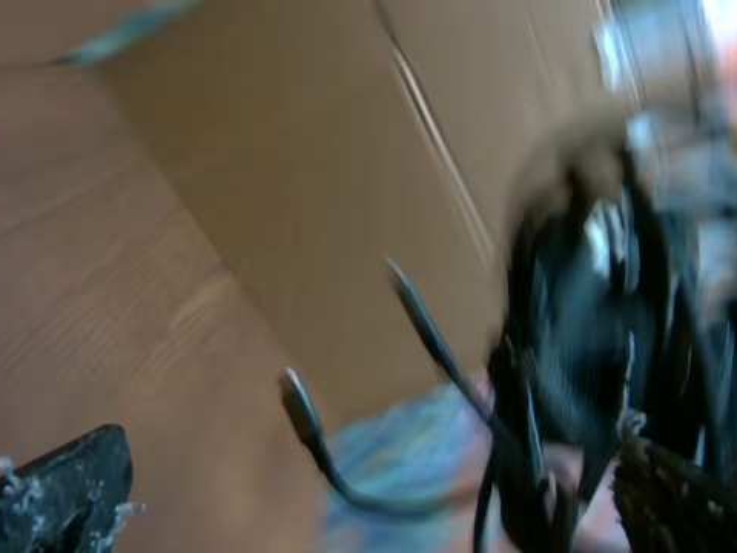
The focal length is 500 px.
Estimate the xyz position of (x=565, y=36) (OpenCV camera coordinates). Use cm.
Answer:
(29.6, -36.0, 73.8)

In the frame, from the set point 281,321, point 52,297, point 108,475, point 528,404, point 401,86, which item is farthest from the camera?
point 281,321

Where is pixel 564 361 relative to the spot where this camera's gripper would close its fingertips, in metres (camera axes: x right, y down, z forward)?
(0.072, -0.002, 0.087)

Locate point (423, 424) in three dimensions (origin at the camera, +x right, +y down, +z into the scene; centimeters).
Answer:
(11.9, 32.1, 108.1)

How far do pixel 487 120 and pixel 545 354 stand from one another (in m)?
0.689

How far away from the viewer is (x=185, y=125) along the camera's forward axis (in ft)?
2.688

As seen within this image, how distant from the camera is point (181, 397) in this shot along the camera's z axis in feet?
2.171

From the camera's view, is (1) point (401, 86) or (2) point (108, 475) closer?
(2) point (108, 475)

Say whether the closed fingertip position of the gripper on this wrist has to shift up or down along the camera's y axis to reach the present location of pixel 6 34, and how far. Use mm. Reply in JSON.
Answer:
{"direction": "up", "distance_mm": 298}

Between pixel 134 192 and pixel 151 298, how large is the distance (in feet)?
0.576

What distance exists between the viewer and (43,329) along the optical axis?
0.513 metres

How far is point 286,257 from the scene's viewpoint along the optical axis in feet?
2.986

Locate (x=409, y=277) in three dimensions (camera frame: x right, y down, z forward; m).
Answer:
(0.075, 0.001, 0.918)

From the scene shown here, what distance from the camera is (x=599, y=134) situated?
796mm

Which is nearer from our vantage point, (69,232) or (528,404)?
(528,404)

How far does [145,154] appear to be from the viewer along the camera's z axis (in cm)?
81.9

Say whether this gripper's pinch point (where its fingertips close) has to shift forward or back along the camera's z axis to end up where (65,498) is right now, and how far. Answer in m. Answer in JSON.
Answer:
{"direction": "back", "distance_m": 0.019}

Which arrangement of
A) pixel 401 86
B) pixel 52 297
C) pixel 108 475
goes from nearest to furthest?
1. pixel 108 475
2. pixel 52 297
3. pixel 401 86

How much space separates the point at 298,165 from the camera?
83.8cm

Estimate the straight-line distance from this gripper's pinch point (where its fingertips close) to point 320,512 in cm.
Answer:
85.7

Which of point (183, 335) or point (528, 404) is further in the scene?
point (183, 335)

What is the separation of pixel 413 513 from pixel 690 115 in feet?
3.304

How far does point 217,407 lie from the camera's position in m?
0.721

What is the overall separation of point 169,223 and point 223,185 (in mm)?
115

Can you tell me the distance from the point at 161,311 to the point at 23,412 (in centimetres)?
25.1

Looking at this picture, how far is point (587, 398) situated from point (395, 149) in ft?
2.235

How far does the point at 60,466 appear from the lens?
7.6 cm
